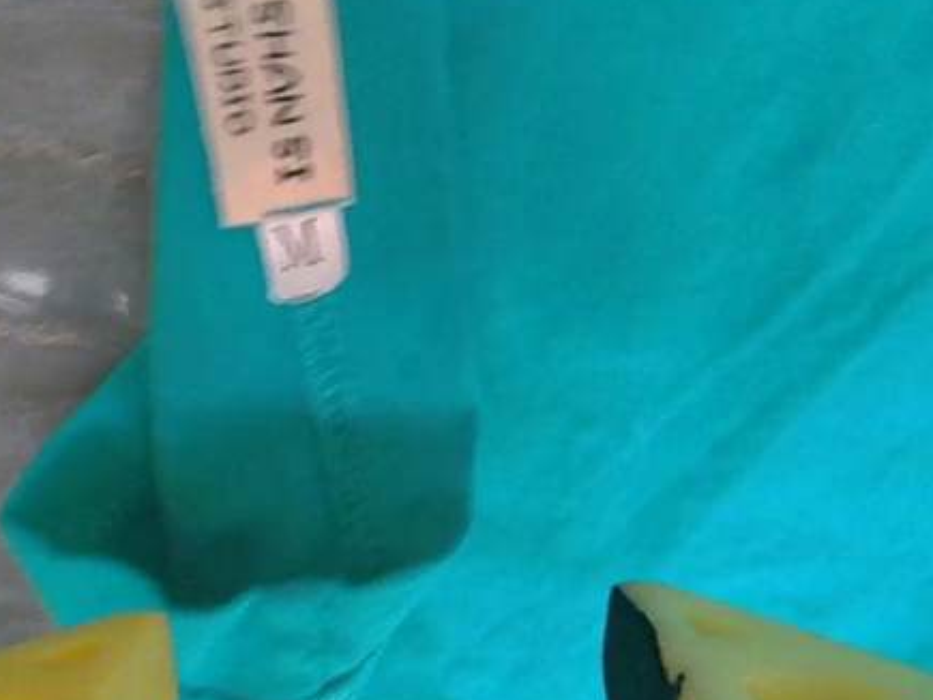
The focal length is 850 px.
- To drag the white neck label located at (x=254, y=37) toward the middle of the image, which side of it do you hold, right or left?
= right
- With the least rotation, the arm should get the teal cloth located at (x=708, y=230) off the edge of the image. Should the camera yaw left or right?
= left
